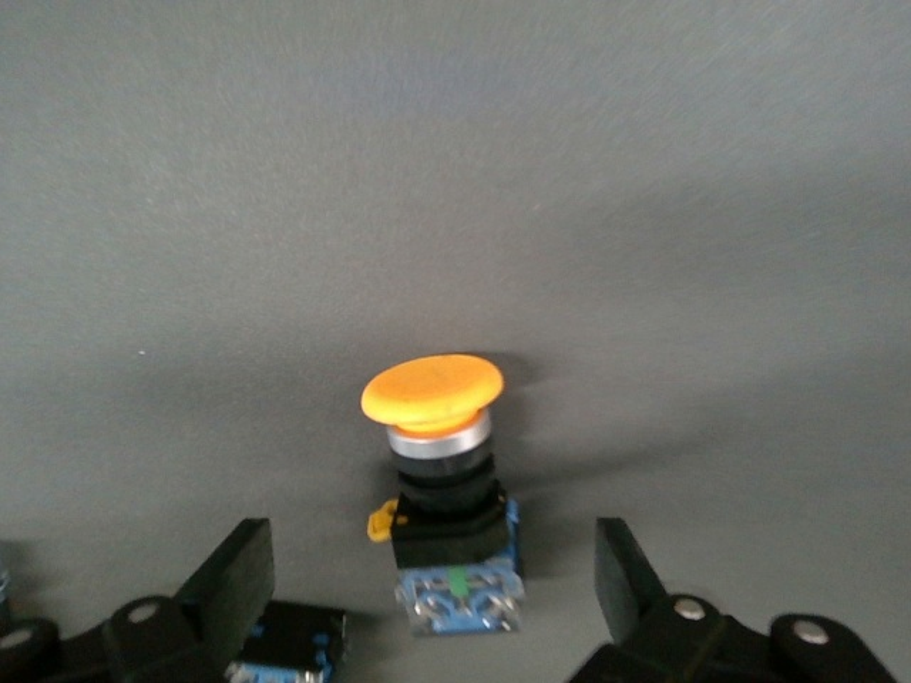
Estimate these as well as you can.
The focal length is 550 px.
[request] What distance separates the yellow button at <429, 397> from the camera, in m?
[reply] Roughly 0.150 meters.
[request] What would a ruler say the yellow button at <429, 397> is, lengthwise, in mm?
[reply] Roughly 38 millimeters.
